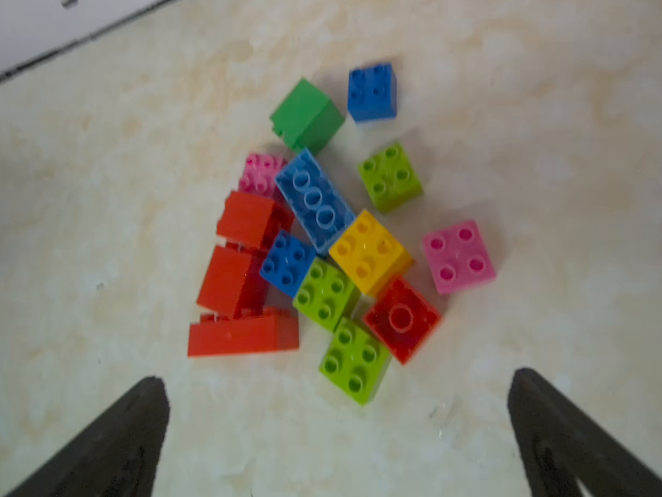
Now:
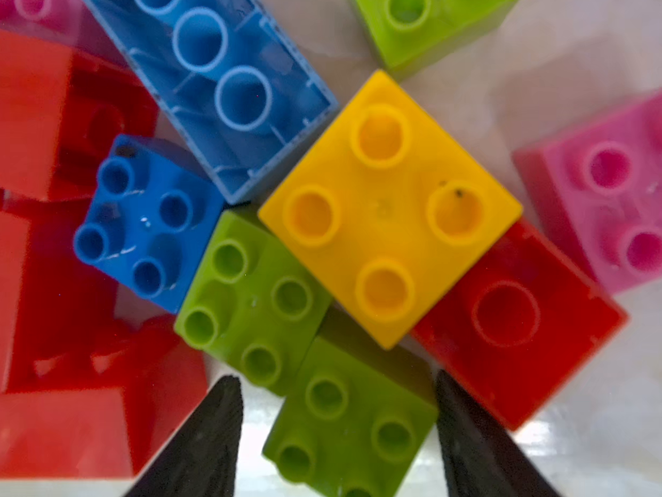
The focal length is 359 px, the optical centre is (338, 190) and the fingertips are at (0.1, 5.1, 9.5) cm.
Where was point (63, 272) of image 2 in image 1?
[254, 279]
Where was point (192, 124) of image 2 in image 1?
[307, 226]
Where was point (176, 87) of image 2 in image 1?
[303, 213]
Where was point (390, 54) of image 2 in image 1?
[374, 203]
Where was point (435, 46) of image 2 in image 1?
[389, 201]
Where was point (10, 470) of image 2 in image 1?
[228, 349]
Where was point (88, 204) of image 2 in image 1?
[267, 253]
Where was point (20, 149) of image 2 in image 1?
[252, 232]
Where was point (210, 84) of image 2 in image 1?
[314, 213]
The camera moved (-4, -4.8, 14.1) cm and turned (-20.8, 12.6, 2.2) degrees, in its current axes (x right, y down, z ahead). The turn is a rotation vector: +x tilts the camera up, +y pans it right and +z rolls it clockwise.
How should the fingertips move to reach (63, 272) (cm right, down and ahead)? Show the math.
Match in image 1: (254, 279)
Lens distortion: small, but non-square pixels can throw off triangulation
Depth by eye ≈ 9.3 cm
Right of the camera = (x - centre x) * depth / focal length = (63 - 338) * 9.3 / 359 = -7.1 cm
Down from the camera = (y - centre y) * depth / focal length = (272 - 190) * 9.3 / 359 = 2.1 cm
From the fingertips = (right, down, depth) - fingertips = (-7.1, 2.1, 9.3) - (0.1, 5.1, 9.5) = (-7.2, -3.0, -0.2) cm
Between the fingers? no
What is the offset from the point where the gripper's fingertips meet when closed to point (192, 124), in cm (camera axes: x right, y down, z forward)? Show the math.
Match in image 1: (307, 226)
Lens distortion: small, but non-square pixels can throw off triangulation
Depth by eye ≈ 8.4 cm
Right of the camera = (x - centre x) * depth / focal length = (192 - 338) * 8.4 / 359 = -3.4 cm
Down from the camera = (y - centre y) * depth / focal length = (124 - 190) * 8.4 / 359 = -1.5 cm
From the fingertips = (right, down, depth) - fingertips = (-3.4, -1.5, 8.4) - (0.1, 5.1, 9.5) = (-3.5, -6.6, -1.1) cm
Between the fingers? no
